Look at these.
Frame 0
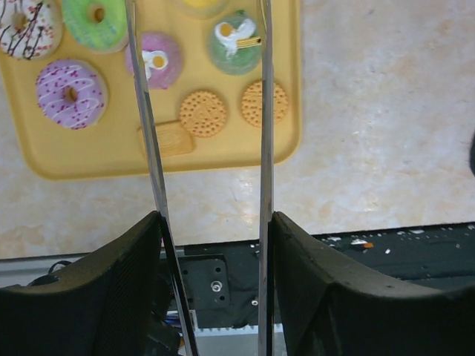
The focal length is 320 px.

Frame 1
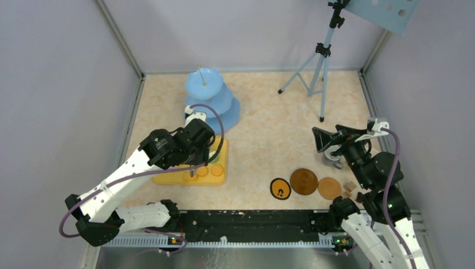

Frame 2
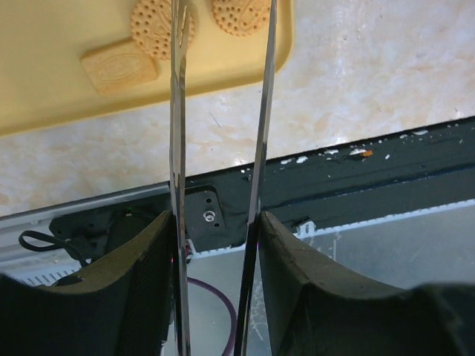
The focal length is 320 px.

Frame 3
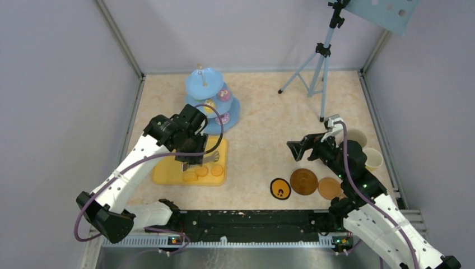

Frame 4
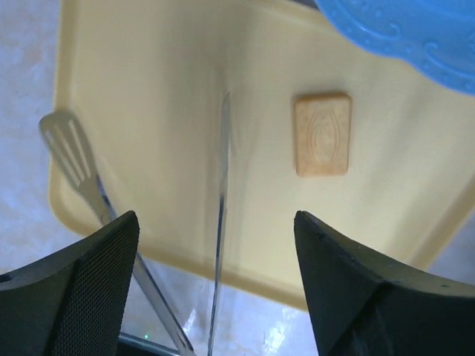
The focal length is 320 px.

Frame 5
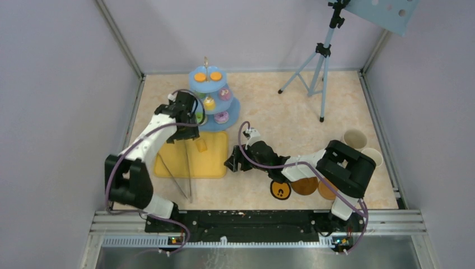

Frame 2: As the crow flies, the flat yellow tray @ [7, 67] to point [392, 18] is 12.6 inches.
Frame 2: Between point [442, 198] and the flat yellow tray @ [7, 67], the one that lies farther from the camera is point [442, 198].
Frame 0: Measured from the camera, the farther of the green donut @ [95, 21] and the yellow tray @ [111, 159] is the yellow tray.
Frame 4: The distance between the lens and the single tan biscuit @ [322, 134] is 8.8 inches.
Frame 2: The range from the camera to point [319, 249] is 17.4 inches.
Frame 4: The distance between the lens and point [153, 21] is 8.1 inches.
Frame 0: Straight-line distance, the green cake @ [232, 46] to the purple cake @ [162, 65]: 2.6 inches.
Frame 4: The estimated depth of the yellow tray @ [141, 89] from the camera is 8.8 inches.
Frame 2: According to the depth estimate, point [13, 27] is 9.2 inches from the camera.
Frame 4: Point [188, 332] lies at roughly 13.1 inches from the camera.
